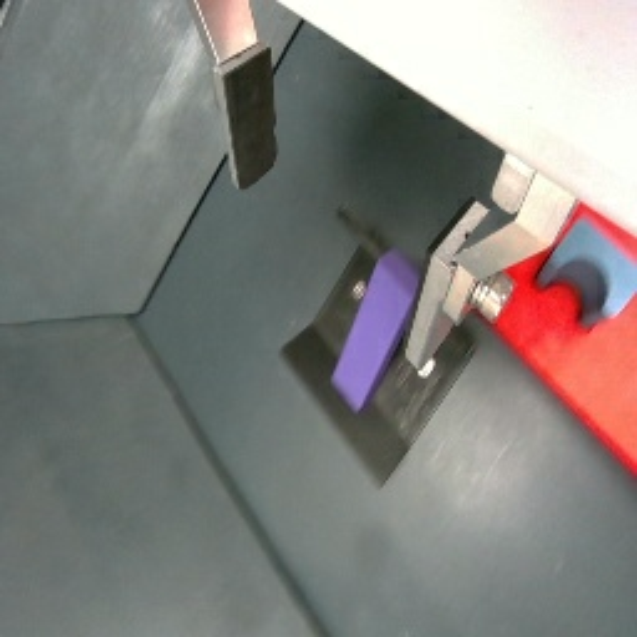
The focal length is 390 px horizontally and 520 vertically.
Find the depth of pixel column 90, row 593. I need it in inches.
Around 12.8 inches.
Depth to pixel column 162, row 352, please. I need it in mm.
Around 441 millimetres.
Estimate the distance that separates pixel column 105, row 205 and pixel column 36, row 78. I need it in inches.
Around 4.0 inches.
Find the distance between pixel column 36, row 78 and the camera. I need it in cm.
Around 36.5 centimetres.
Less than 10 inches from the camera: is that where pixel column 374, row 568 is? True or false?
False.
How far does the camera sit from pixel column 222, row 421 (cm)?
Around 40.3 centimetres.
